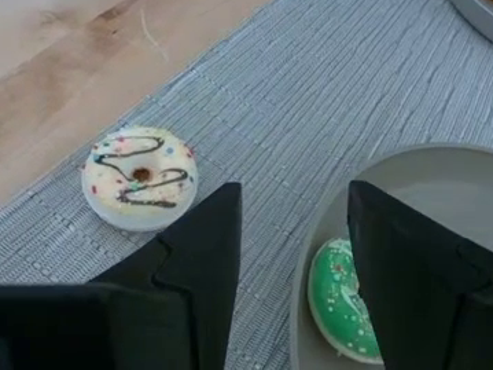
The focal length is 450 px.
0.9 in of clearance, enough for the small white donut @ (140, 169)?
no

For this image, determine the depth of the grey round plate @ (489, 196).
approx. 9.1 in

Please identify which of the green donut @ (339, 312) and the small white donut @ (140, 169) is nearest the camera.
the green donut

